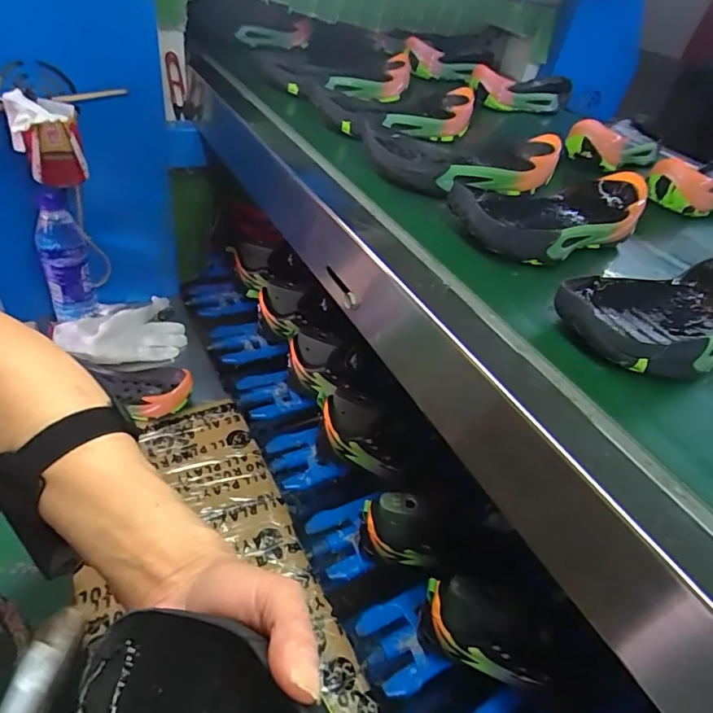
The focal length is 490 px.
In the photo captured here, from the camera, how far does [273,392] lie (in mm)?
811

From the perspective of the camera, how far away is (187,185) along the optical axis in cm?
82.7

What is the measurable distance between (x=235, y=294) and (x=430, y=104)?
51.7 centimetres

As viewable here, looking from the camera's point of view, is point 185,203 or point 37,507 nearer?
point 37,507

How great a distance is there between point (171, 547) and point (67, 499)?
66mm

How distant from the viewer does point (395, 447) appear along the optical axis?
0.660 meters

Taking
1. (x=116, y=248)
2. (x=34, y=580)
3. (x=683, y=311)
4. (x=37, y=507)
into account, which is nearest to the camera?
(x=37, y=507)

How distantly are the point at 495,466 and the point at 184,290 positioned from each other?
79.8 cm

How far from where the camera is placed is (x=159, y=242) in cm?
85.0

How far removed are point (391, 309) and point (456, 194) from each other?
113 millimetres

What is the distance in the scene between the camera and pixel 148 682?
218mm

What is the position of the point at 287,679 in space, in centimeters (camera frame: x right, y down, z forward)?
(-2.4, 11.3, 17.1)

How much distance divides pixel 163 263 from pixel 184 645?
2.521 feet

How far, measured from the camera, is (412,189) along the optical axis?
1.680 ft

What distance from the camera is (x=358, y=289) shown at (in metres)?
0.424

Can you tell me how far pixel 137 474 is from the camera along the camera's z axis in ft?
0.925

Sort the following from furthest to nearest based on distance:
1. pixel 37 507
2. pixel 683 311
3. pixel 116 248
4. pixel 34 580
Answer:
pixel 116 248 > pixel 34 580 > pixel 683 311 > pixel 37 507

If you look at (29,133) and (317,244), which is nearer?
(317,244)

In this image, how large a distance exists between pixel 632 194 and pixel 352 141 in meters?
0.320

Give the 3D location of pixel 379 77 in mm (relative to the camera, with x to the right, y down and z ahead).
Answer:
(35, -422, 736)

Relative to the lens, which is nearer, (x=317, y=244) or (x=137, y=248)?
(x=317, y=244)

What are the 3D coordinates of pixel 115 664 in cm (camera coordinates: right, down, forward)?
(-10.8, 13.8, 21.7)

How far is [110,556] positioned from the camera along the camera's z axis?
26.0cm
